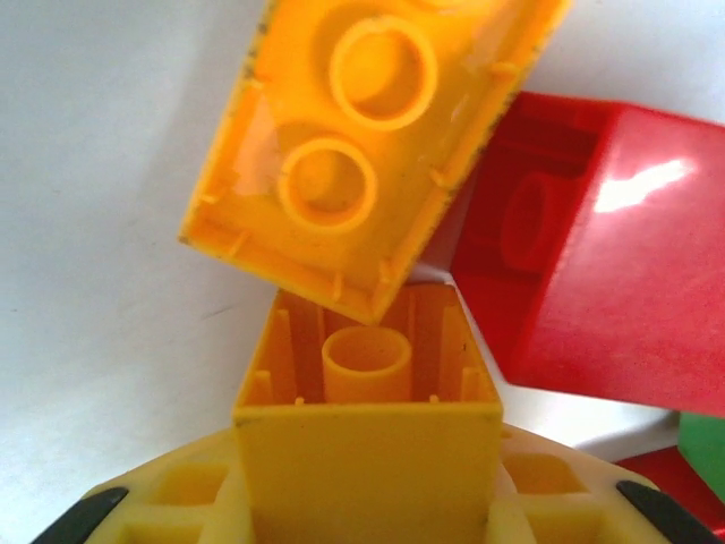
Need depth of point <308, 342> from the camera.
7.6 cm

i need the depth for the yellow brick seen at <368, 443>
4.9 cm

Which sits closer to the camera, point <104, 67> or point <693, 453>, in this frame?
point <104, 67>

